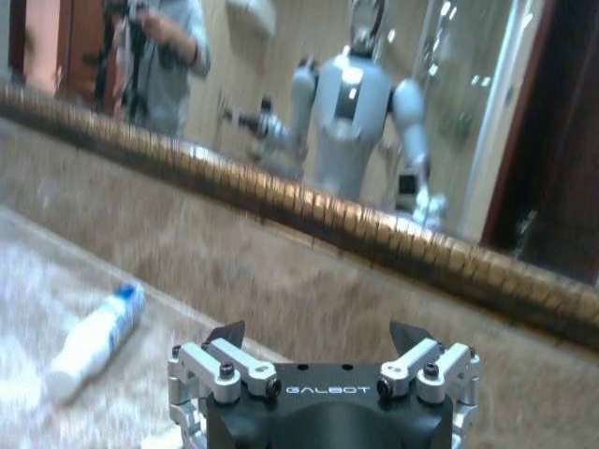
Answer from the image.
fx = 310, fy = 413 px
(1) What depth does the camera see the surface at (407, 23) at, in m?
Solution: approx. 2.149 metres
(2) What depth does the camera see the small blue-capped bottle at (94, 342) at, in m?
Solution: approx. 0.296 metres
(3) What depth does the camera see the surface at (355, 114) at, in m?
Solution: approx. 1.094 metres
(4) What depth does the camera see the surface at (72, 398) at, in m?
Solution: approx. 0.282 metres
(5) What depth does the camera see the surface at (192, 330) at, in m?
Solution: approx. 0.413 metres
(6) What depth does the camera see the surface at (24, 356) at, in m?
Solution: approx. 0.307 metres
